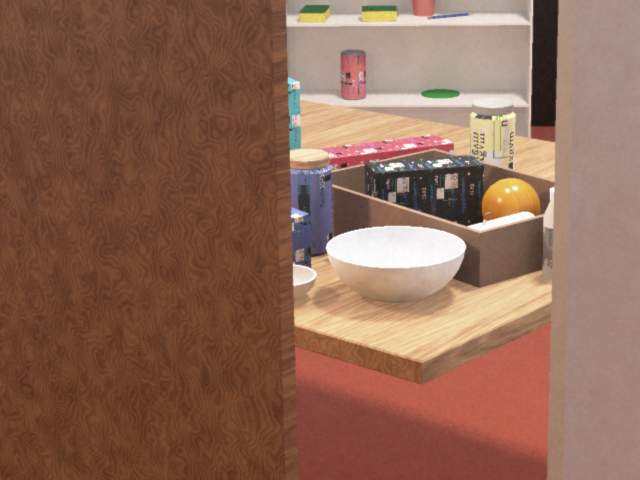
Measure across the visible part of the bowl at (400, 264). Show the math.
True span ~ 16.3 cm
Endpoints: (331, 264), (460, 264)
Span in pixels = 460 - 331 = 129 px
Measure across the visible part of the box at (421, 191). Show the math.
True span ~ 17.1 cm
Endpoints: (365, 191), (483, 191)
Span in pixels = 483 - 365 = 118 px
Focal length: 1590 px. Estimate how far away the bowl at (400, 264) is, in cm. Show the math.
Distance from the camera = focal length * true span / span in pixels = 1590 * 16.3 / 129 = 200.9 cm
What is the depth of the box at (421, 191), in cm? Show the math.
Distance from the camera = focal length * true span / span in pixels = 1590 * 17.1 / 118 = 230.4 cm
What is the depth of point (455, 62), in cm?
420.0
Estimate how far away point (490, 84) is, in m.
4.210
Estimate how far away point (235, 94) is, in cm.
158.2
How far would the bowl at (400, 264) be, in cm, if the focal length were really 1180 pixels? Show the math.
Distance from the camera = focal length * true span / span in pixels = 1180 * 16.3 / 129 = 149.1 cm
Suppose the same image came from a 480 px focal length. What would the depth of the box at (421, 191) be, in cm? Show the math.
Distance from the camera = focal length * true span / span in pixels = 480 * 17.1 / 118 = 69.6 cm
